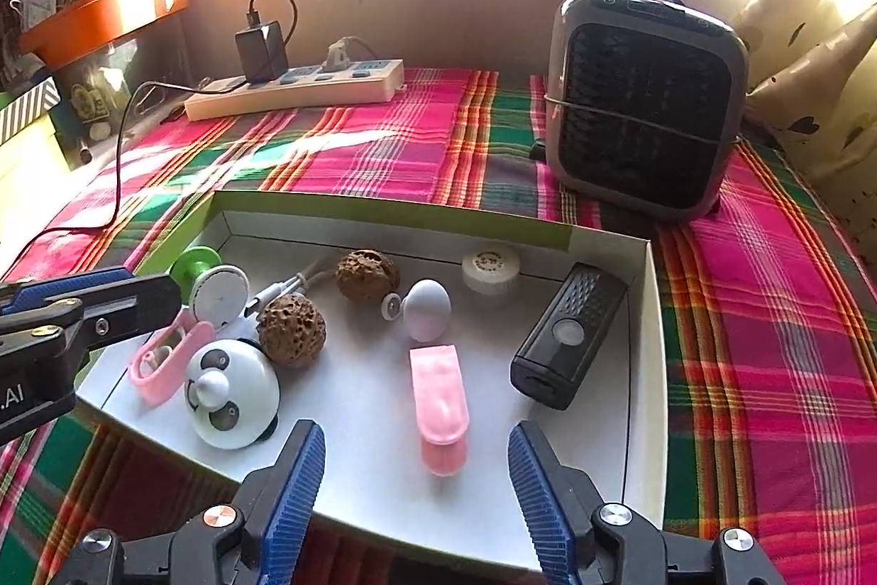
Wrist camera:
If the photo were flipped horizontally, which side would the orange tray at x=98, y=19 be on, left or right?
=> right
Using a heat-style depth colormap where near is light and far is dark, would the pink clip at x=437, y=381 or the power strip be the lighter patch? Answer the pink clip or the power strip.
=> the pink clip
